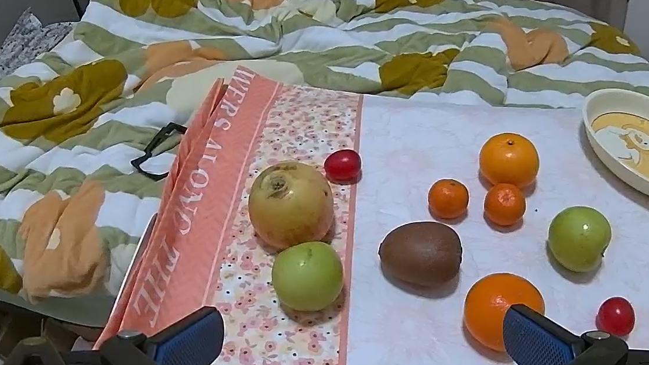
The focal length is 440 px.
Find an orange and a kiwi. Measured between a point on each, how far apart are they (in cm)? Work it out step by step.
Orange: pixel (487, 300), depth ≈ 28.7 cm
Kiwi: pixel (419, 252), depth ≈ 32.3 cm
Offset across the image ≈ 5.3 cm
Depth offset = 32.3 - 28.7 = 3.6 cm
Straight-line distance = sqrt(offset across the image^2 + depth offset^2) = sqrt(5.3^2 + 3.6^2) = 6.4 cm
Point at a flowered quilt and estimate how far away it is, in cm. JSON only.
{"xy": [26, 197], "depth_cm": 66.7}
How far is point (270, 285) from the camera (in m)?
0.341
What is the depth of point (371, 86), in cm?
87.3
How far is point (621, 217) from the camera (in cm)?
39.0
